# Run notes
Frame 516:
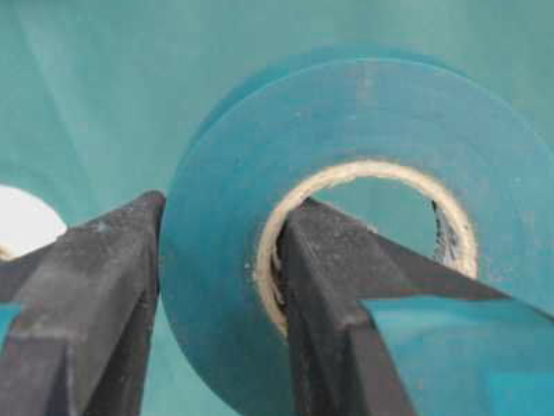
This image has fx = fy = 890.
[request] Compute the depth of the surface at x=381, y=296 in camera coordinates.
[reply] 3.8 in
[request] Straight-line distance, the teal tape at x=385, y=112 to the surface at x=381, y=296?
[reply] 1.6 in
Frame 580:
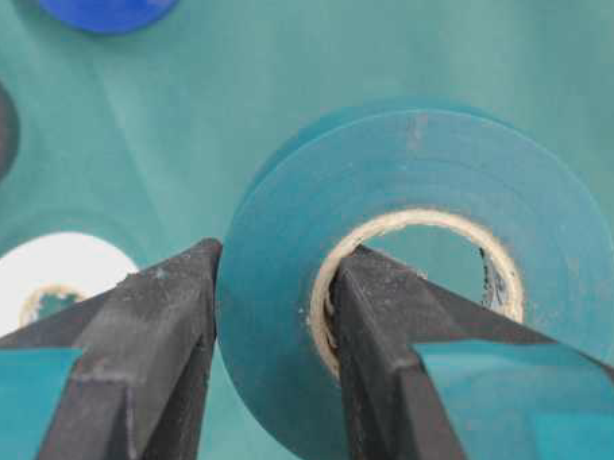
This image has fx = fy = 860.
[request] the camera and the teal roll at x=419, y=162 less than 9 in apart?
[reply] yes
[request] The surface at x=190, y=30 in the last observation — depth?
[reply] 14.9 in
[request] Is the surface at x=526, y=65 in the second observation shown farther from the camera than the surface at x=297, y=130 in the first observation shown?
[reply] yes
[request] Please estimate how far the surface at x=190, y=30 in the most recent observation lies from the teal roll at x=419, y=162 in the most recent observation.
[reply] 10.6 in
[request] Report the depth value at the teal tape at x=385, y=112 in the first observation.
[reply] 5.1 in
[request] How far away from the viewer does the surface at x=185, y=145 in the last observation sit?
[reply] 15.1 in
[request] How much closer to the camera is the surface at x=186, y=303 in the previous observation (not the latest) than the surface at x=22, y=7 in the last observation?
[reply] 9.1 in
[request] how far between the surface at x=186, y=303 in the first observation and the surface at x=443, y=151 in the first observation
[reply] 1.8 in
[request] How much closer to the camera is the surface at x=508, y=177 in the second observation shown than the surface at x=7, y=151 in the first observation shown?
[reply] 9.8 in
